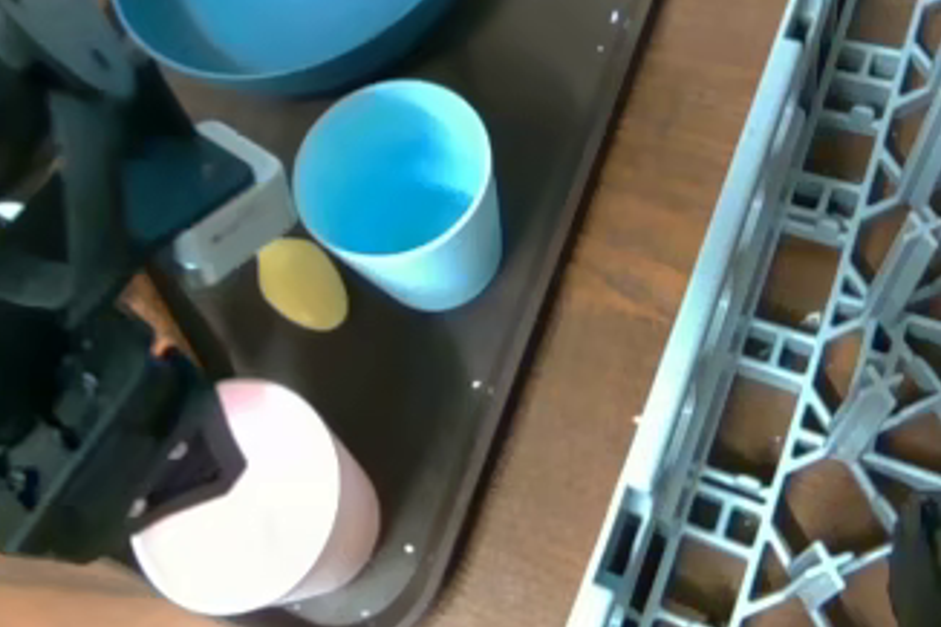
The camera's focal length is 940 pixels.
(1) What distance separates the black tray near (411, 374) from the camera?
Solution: The image puts the black tray at a depth of 40.4 centimetres.
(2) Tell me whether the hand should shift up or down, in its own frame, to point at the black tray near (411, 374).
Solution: For pointing at the black tray near (411, 374), the required vertical shift in the gripper's frame is down.
